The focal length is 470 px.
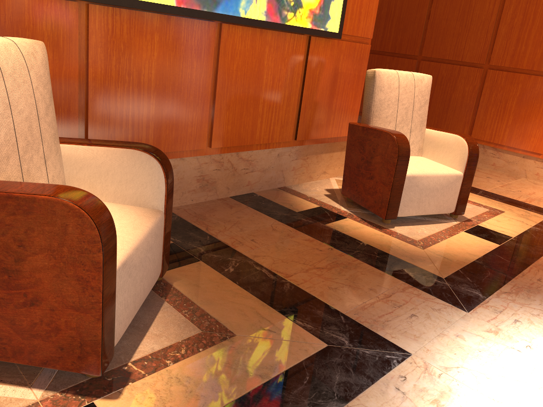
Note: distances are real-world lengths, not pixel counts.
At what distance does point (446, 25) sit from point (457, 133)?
2539 millimetres

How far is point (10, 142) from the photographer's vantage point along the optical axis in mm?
1502

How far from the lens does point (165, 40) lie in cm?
251

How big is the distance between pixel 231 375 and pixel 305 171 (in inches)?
92.9

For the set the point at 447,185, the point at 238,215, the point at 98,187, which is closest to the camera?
the point at 98,187

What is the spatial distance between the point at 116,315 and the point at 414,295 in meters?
1.38

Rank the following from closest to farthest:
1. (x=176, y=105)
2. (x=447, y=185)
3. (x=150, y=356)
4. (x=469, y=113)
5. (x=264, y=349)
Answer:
(x=150, y=356) → (x=264, y=349) → (x=176, y=105) → (x=447, y=185) → (x=469, y=113)

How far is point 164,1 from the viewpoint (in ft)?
7.78

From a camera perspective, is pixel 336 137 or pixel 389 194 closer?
pixel 389 194

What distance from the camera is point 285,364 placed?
164 centimetres

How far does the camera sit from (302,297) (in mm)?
2081

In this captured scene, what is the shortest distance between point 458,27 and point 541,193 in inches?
80.8

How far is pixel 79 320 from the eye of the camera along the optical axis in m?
1.36

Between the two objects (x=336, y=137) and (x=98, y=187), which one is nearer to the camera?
(x=98, y=187)

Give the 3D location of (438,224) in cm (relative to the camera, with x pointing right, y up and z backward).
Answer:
(115, -28, -322)

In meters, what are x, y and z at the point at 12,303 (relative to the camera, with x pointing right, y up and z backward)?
(-0.75, -0.34, -1.36)

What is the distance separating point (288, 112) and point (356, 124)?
0.49 metres

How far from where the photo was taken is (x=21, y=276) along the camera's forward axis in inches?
52.3

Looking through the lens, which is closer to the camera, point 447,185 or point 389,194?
point 389,194

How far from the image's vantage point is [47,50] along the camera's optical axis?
212 cm

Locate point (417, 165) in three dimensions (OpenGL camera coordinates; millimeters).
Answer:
(980, 129, -3163)

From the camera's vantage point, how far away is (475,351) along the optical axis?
185 cm

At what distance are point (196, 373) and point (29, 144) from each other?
37.7 inches
